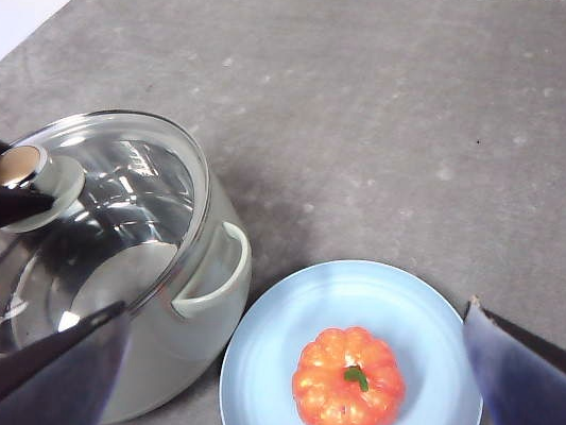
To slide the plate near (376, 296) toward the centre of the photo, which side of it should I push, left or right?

right

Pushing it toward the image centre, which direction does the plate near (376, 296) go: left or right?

left

